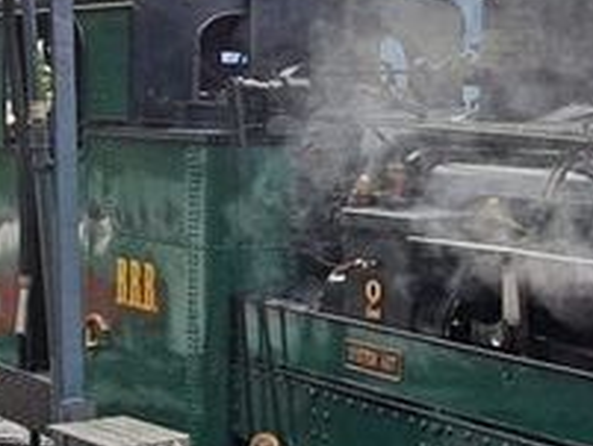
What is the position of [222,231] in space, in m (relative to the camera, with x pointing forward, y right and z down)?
(5.71, -0.28, 0.04)

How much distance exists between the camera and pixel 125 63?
627cm

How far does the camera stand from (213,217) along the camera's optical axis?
18.6 ft

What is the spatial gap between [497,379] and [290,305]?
1211 millimetres

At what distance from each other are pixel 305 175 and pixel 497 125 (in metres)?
0.95

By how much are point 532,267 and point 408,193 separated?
1038mm

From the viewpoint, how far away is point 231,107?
5.74m

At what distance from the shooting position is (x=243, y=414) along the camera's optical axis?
19.1 ft

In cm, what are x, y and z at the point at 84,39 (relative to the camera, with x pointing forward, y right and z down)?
(660, -95, -83)

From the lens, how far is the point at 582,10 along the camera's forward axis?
18.3ft

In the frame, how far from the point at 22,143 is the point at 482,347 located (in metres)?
2.08

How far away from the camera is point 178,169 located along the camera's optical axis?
577cm

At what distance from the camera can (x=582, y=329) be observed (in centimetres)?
461

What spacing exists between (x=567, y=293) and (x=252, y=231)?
163 cm

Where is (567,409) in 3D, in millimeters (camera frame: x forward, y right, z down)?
(4308, 851, 587)

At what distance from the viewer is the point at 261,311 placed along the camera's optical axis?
5680 millimetres

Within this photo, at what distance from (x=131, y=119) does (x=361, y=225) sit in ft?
4.65

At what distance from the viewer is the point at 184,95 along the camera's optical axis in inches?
248
